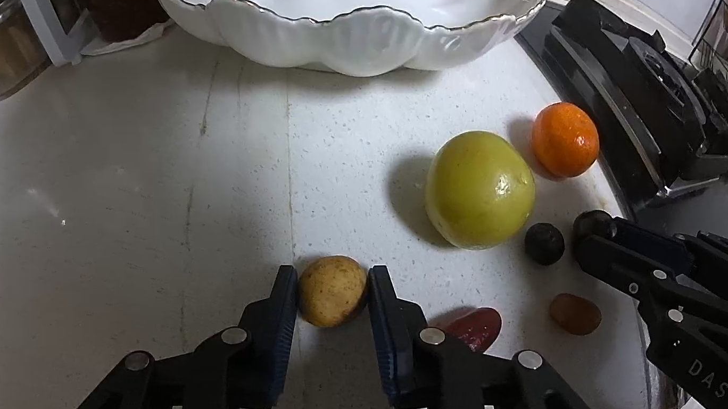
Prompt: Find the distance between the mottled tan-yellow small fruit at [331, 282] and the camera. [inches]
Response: 4.2 in

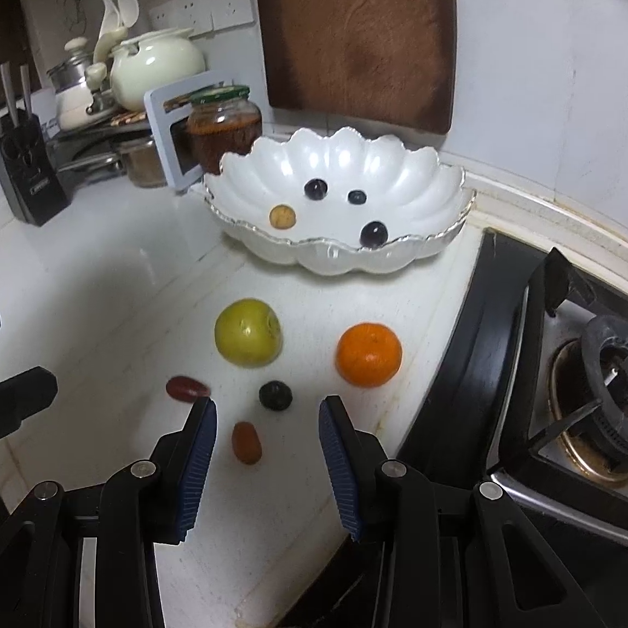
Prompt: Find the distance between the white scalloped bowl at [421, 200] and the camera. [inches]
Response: 13.9 in

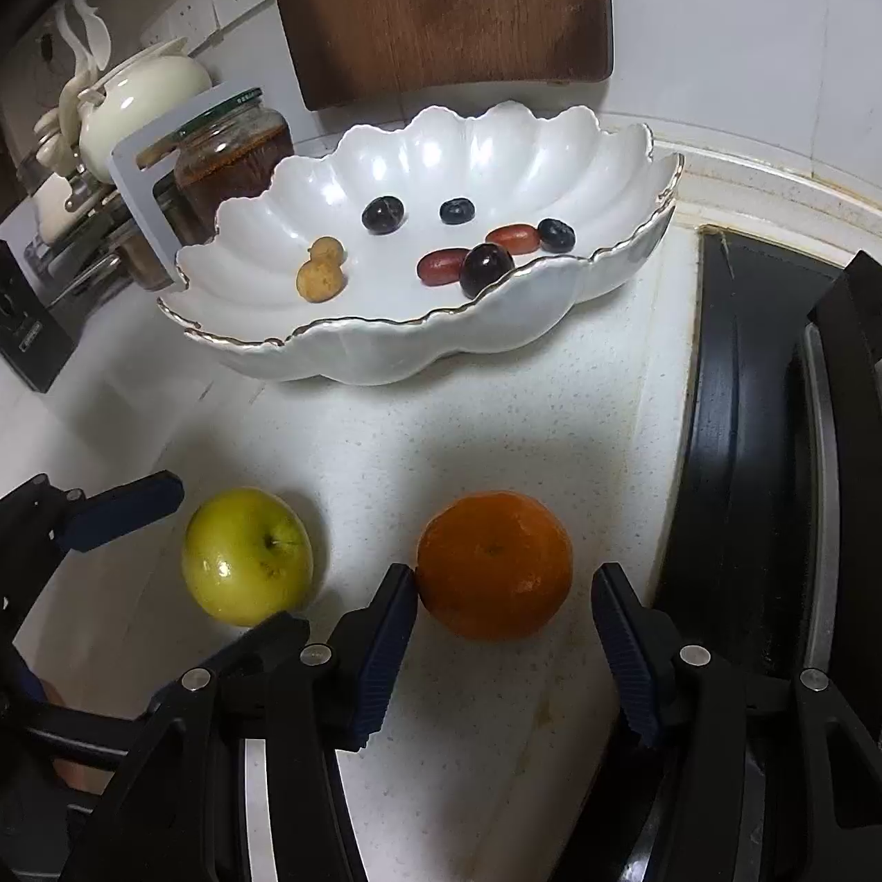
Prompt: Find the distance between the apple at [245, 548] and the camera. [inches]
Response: 4.3 in

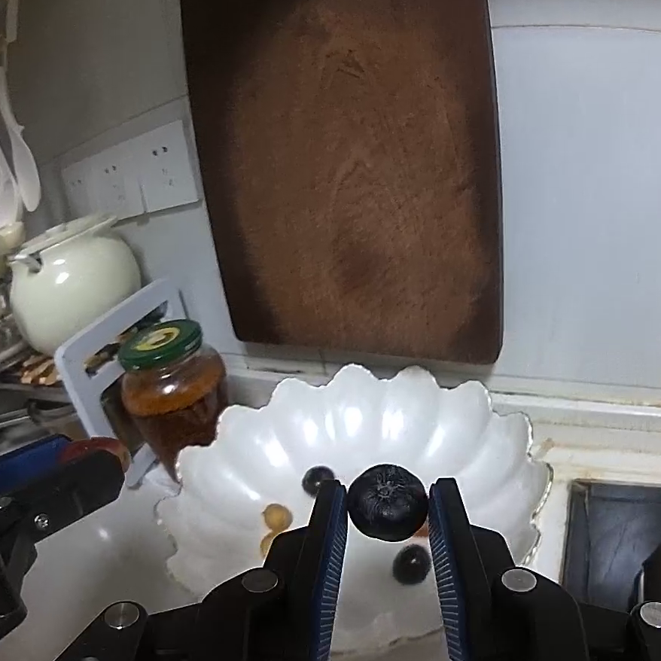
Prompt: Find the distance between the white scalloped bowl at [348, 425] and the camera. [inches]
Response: 16.9 in

